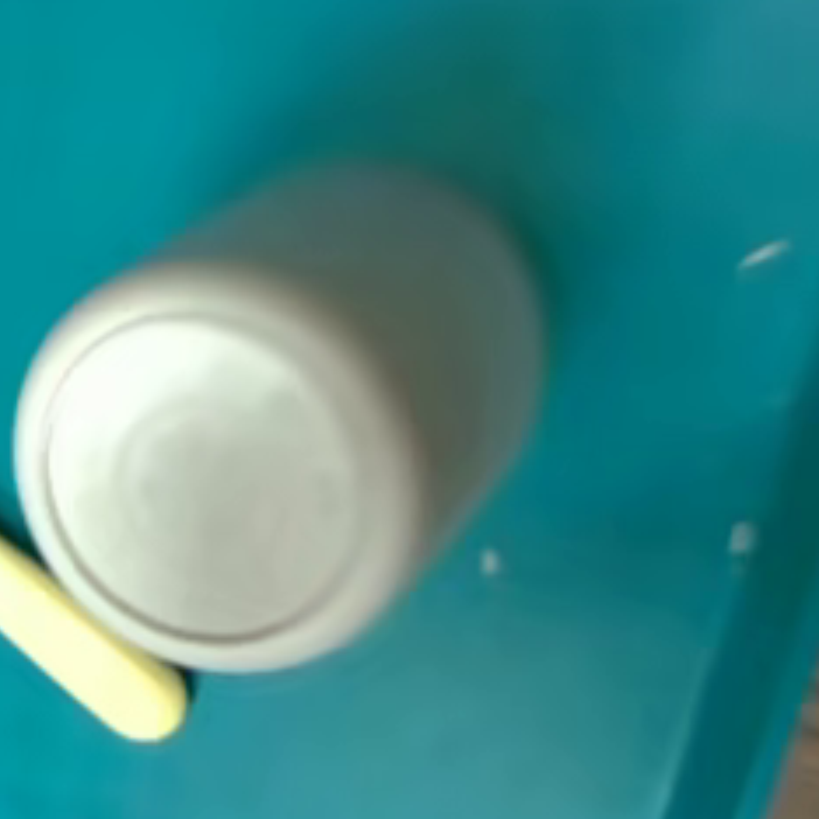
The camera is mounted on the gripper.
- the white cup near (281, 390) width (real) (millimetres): 52
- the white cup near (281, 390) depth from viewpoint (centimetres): 13.8
